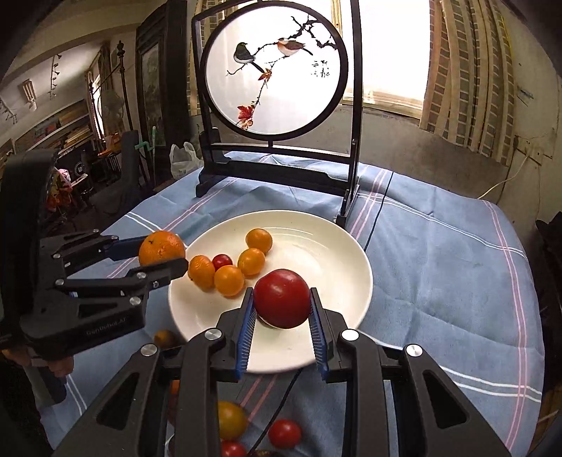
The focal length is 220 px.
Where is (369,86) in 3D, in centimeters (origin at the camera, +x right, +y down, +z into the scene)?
(41.1, -71.9, 77.1)

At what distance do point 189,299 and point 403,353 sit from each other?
9.98 inches

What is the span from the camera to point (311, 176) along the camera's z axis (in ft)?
1.353

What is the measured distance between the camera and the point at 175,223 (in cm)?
40.0

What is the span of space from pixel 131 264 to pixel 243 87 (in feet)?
1.294

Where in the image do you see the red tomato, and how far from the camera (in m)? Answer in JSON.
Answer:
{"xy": [281, 297], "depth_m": 0.103}

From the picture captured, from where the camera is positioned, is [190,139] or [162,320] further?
[190,139]

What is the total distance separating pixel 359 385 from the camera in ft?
0.163

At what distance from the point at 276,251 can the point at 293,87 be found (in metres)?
0.288

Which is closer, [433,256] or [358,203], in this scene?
[433,256]

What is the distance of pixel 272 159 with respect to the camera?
1.962ft

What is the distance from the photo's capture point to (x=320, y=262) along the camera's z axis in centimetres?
30.0

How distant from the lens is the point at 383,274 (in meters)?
0.285

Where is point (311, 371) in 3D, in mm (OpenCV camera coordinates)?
(30, 135, 190)

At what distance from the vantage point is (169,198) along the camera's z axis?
476 mm

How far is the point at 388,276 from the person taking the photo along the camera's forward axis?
28.1 centimetres

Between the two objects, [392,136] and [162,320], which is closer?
[162,320]
